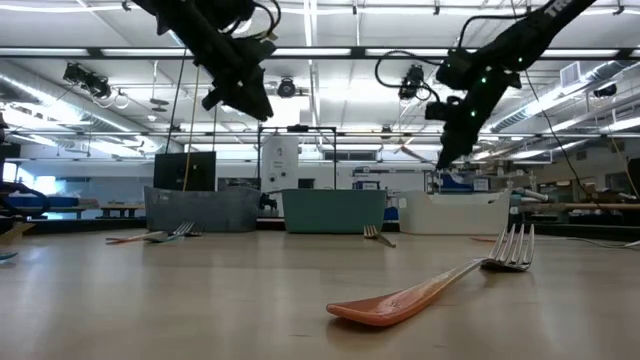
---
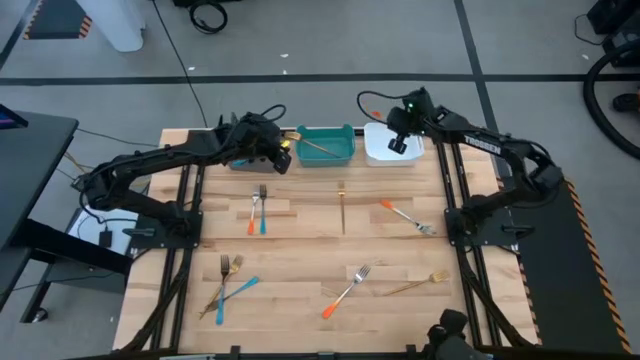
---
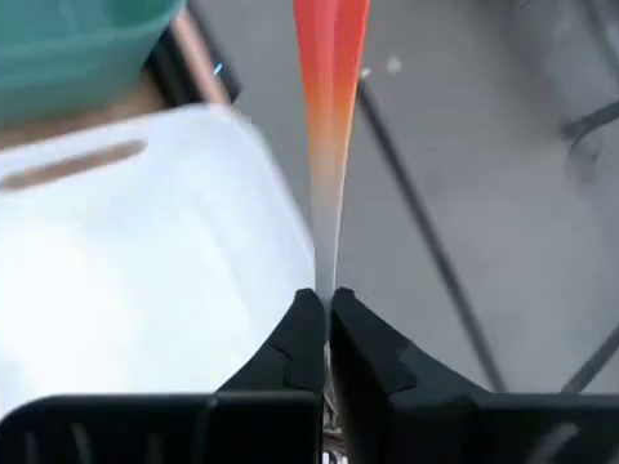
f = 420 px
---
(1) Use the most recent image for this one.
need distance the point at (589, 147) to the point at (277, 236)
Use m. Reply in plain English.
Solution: The point at (277, 236) lies at a distance from the point at (589, 147) of about 2.54 m.
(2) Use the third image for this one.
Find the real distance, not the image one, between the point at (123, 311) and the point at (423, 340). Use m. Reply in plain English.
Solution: The point at (423, 340) lies at a distance from the point at (123, 311) of about 1.29 m.
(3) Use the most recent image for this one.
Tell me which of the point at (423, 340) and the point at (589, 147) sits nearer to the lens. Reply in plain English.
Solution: Looking at the point at (423, 340) and the point at (589, 147), what sits nearer the lens is the point at (423, 340).
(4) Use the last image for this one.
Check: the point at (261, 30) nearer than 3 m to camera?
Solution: yep
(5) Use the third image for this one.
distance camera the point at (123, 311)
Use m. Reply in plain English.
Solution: From the lens, the point at (123, 311) is about 0.21 m away.
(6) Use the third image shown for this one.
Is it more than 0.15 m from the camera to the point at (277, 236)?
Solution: yep
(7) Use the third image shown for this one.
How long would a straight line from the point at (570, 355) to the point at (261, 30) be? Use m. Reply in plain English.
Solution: A straight line from the point at (570, 355) to the point at (261, 30) would be 1.72 m long.
